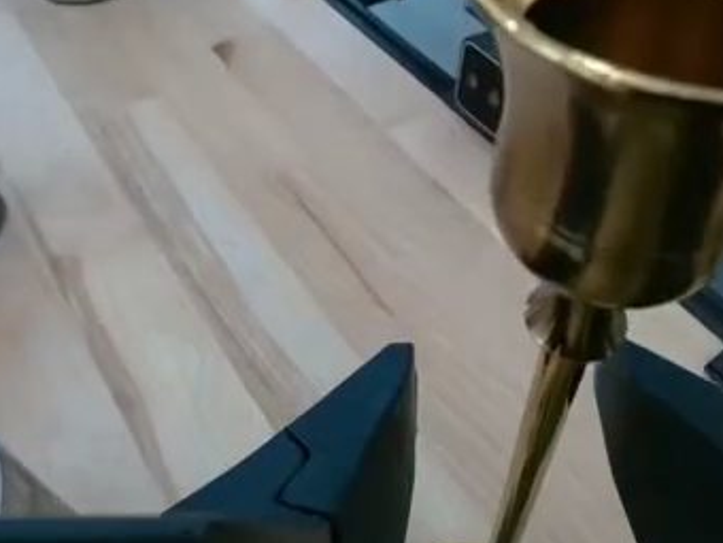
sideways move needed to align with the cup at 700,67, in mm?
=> 19 to the right
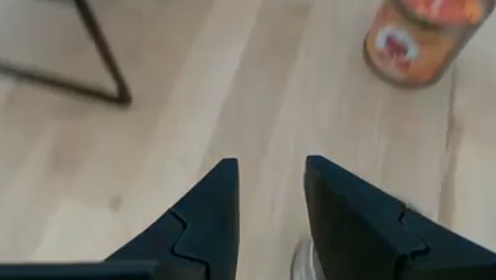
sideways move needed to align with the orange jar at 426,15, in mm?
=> 131 to the right
